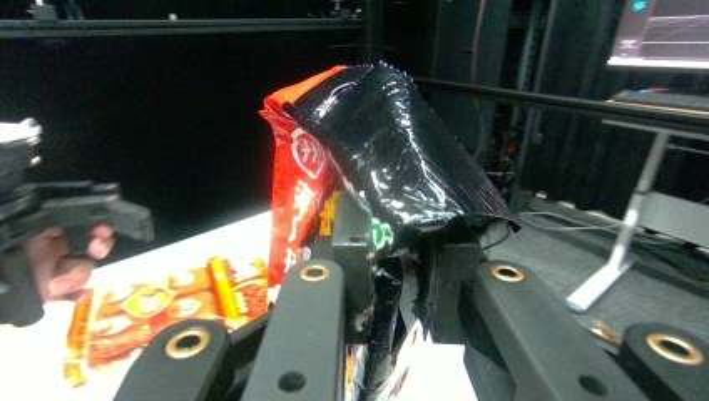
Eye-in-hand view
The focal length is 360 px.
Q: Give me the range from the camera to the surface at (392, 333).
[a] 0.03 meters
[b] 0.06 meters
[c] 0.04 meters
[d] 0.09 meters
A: d
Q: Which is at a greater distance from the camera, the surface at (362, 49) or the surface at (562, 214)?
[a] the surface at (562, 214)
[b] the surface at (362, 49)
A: a
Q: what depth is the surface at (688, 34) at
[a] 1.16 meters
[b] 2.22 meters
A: a
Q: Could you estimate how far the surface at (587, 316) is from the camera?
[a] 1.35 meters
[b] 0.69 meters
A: a
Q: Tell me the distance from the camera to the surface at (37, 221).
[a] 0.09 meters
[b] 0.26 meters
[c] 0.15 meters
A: b
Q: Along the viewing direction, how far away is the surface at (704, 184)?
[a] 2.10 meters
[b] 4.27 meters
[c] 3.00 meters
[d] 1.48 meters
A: d
